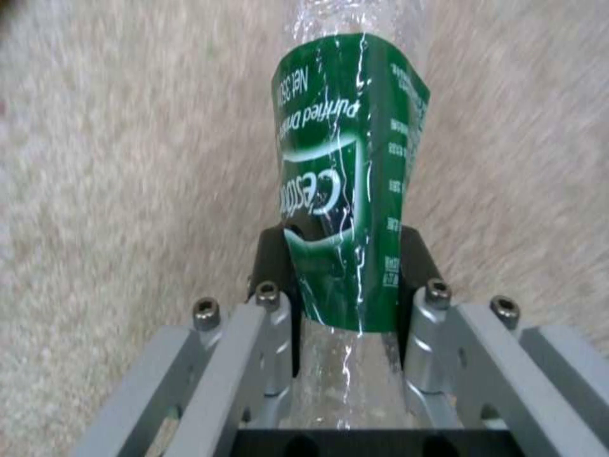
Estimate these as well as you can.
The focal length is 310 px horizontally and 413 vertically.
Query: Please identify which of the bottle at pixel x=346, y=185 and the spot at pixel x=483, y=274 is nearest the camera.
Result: bottle at pixel x=346, y=185
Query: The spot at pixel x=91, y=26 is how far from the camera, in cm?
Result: 17.3
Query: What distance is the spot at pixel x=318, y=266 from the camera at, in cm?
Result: 10.1
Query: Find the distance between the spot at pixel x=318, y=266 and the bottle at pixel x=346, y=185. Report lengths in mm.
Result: 22
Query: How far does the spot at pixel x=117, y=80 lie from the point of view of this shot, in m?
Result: 0.168
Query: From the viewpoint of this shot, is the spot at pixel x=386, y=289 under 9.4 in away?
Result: Yes.
